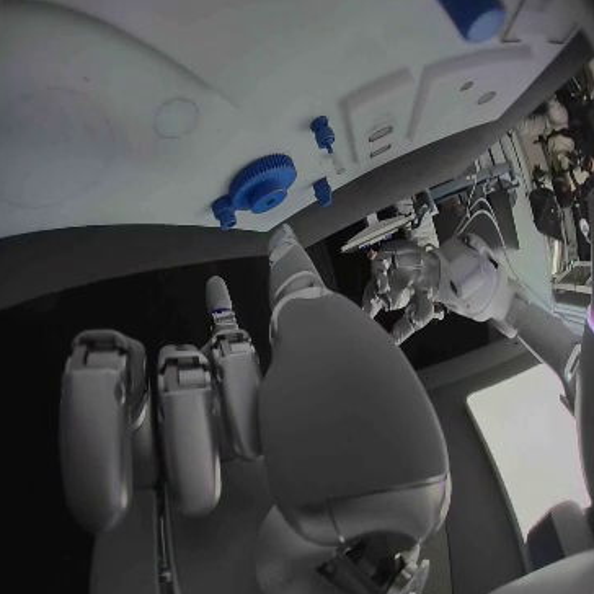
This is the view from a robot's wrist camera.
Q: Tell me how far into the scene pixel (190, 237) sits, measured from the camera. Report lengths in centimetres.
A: Depth: 23.9 cm.
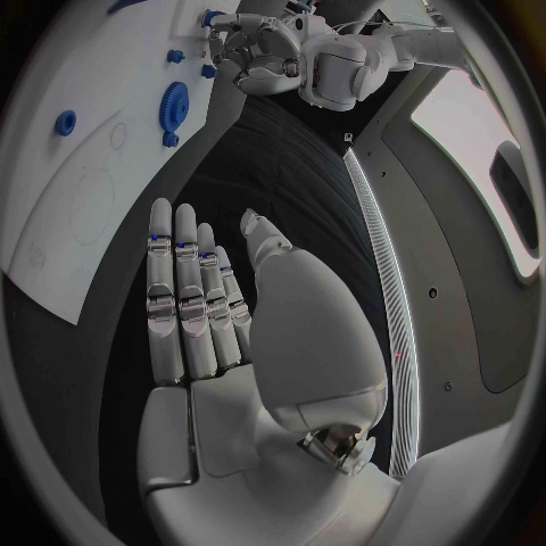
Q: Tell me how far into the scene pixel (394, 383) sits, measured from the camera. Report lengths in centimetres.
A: Depth: 83.3 cm.
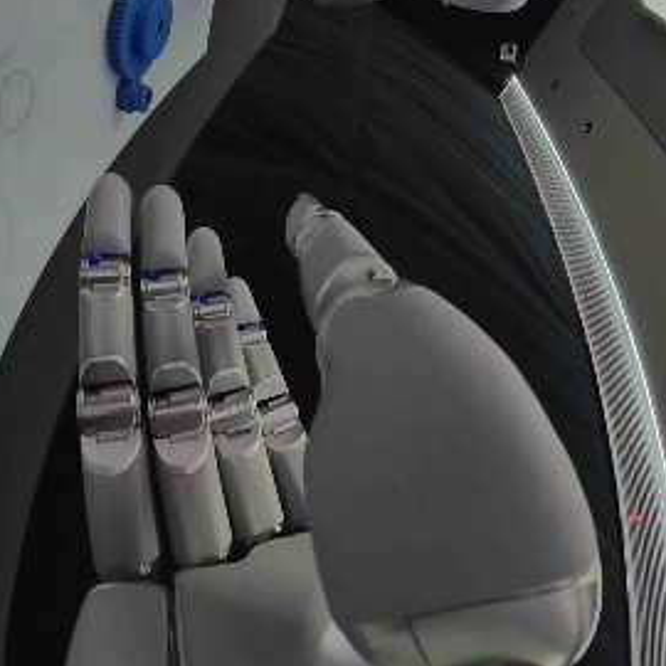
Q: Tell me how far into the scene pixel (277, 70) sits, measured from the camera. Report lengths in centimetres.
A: Depth: 95.6 cm.
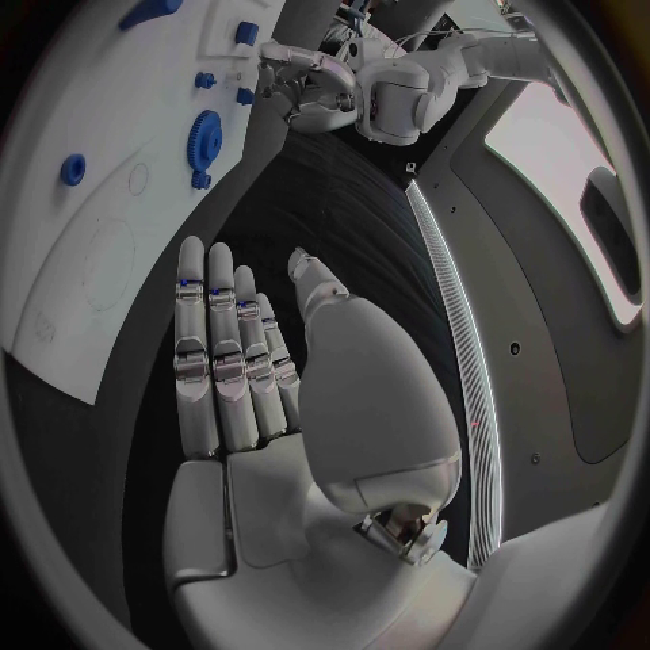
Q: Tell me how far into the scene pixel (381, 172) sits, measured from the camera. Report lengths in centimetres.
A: Depth: 214.7 cm.
